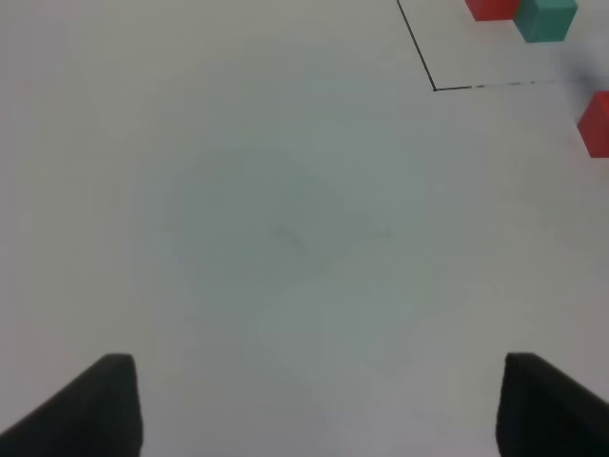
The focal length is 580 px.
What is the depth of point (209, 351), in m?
0.360
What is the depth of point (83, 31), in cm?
55.6
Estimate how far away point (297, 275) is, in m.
0.397
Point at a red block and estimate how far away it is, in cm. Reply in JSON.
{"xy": [593, 126], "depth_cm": 47.5}
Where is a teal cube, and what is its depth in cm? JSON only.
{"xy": [542, 19], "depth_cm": 54.5}
